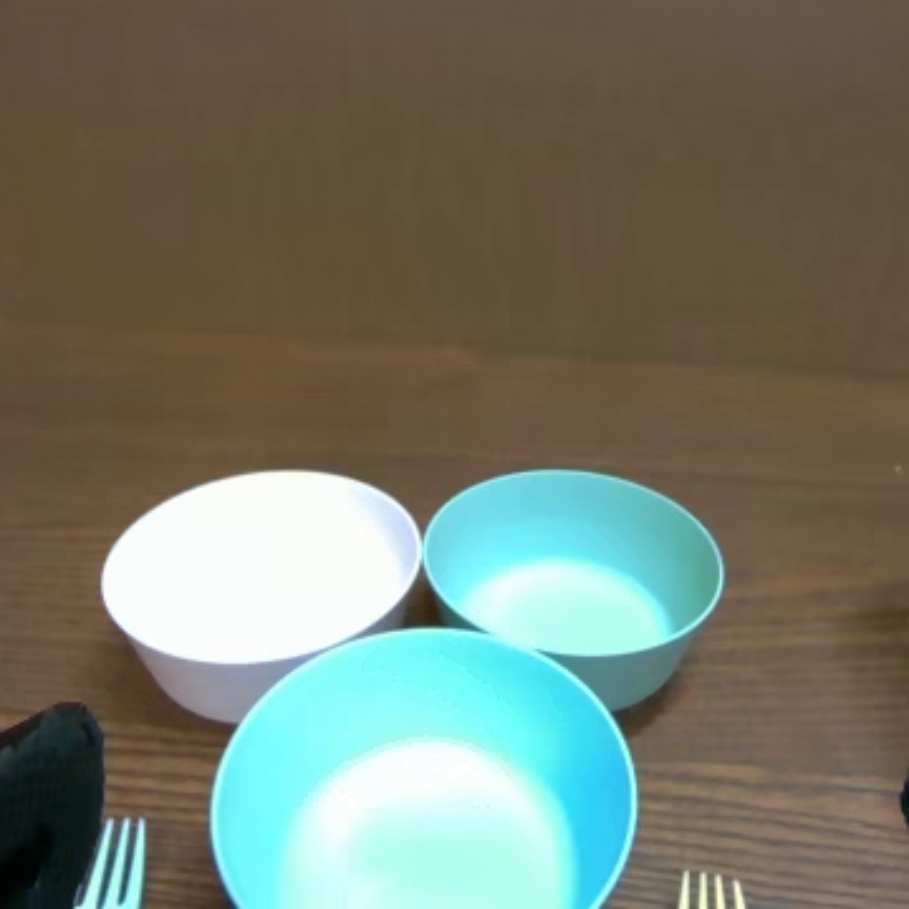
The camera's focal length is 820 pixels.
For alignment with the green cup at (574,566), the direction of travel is right.
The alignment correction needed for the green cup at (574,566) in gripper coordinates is 2.9 cm right and 14.3 cm down.
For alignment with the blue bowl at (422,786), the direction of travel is left.
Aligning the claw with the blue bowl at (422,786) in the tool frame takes 3.0 cm left and 15.1 cm down.
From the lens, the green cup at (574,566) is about 38.6 cm away.
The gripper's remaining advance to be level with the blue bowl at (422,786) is 13.0 cm.
